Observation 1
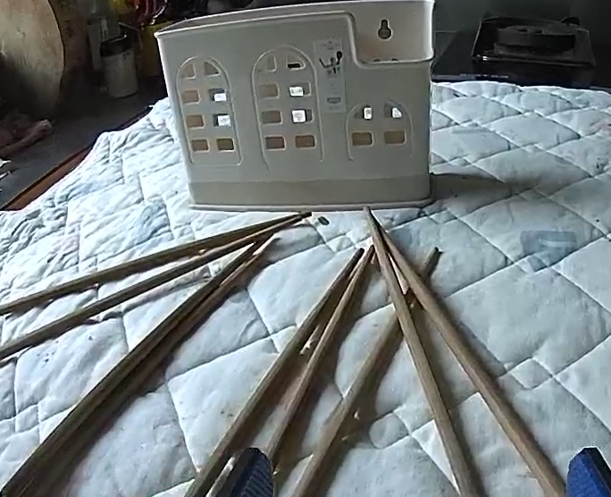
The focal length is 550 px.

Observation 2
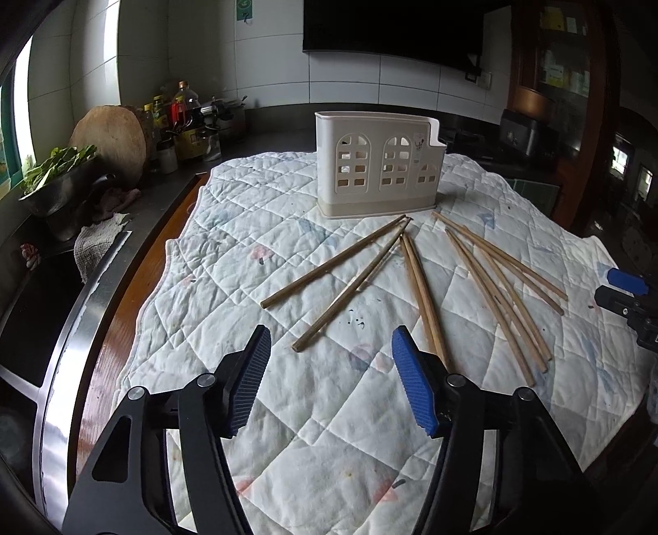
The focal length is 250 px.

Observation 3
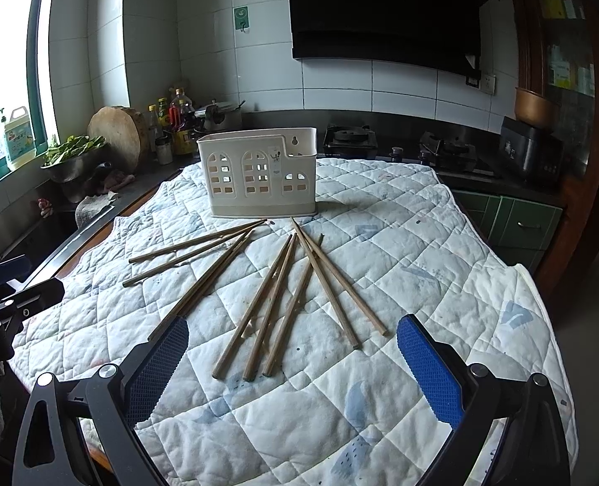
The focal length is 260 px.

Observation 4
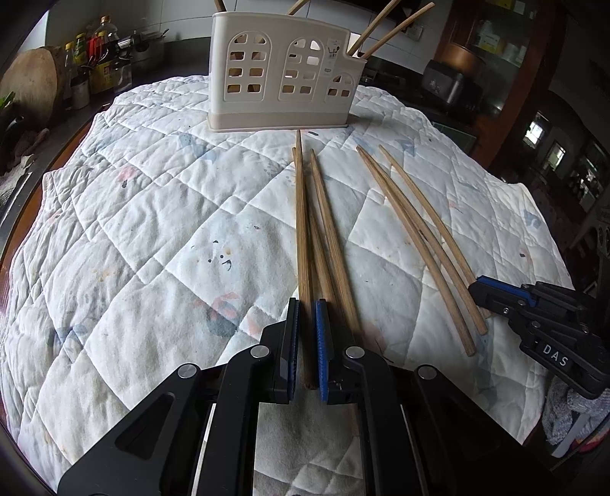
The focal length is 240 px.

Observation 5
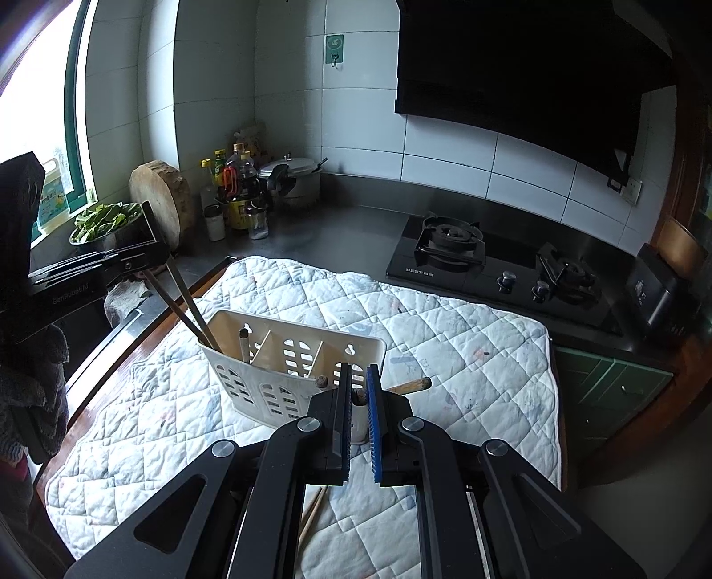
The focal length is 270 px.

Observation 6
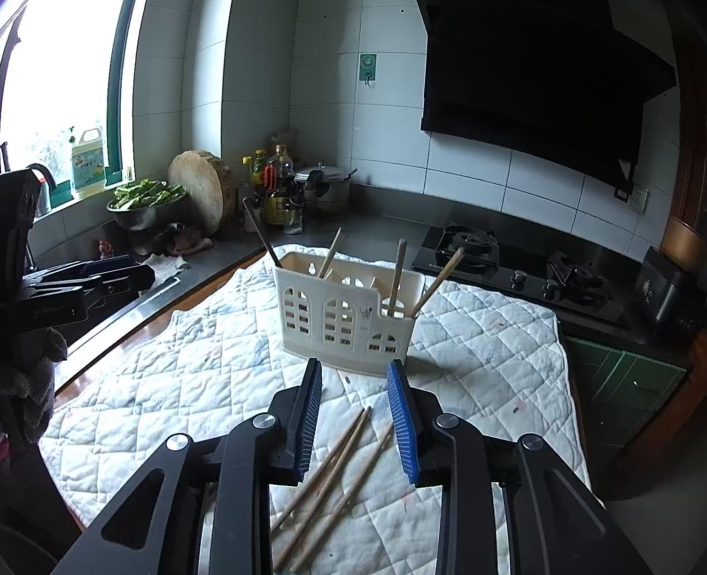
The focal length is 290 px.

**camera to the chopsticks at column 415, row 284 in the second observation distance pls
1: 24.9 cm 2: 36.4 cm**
1

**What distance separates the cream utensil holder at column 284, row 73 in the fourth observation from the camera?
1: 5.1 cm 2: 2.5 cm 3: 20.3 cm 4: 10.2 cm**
3

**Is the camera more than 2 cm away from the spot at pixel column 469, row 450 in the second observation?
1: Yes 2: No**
1

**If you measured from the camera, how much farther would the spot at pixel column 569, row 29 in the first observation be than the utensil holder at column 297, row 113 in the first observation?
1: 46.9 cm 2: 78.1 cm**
1

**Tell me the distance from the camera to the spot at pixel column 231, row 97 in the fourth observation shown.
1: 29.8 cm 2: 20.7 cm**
2

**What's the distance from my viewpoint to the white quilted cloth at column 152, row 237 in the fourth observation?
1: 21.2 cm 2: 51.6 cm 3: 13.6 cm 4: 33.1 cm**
3

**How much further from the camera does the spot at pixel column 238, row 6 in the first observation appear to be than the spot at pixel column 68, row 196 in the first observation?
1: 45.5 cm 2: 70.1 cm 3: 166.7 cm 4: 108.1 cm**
1

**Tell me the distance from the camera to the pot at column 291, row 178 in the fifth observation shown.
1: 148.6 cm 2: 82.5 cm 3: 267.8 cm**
2

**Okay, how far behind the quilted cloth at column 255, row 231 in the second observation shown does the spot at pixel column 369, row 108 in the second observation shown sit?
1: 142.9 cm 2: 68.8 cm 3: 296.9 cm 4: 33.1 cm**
2

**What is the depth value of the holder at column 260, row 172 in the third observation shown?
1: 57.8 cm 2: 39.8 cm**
2

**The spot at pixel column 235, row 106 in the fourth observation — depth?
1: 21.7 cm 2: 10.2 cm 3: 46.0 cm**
1

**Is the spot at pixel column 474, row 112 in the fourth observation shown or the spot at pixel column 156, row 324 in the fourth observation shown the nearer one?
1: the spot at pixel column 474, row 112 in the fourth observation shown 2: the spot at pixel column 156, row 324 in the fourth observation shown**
2

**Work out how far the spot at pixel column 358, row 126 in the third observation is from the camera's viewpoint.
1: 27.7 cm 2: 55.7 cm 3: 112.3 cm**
3

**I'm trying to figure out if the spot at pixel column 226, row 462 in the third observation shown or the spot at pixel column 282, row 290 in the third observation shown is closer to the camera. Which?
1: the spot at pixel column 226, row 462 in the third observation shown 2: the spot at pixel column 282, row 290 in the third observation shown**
1

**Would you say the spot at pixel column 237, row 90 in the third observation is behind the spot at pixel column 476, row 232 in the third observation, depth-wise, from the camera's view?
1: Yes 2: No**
1

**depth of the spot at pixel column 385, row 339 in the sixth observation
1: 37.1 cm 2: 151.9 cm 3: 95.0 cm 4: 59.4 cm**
1

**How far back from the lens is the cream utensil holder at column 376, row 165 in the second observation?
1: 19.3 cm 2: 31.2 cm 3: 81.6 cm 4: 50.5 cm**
2

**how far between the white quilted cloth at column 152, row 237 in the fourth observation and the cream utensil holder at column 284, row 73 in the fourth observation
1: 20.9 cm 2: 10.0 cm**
1

